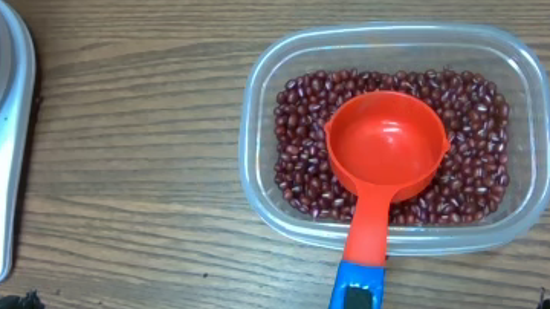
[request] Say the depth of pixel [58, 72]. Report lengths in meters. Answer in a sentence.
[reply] The distance between the lens and pixel [58, 72] is 0.389 meters.
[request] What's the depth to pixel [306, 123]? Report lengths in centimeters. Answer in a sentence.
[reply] Pixel [306, 123] lies at roughly 30.1 centimeters from the camera.
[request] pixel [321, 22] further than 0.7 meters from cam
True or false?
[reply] false
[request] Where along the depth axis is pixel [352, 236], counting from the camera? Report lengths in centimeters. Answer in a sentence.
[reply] From the viewpoint of this photo, pixel [352, 236] is 24.4 centimeters away.
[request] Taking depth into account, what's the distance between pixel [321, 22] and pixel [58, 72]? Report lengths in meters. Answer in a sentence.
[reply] The 3D distance between pixel [321, 22] and pixel [58, 72] comes to 0.207 meters.
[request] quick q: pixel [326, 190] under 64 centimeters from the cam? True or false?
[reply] true
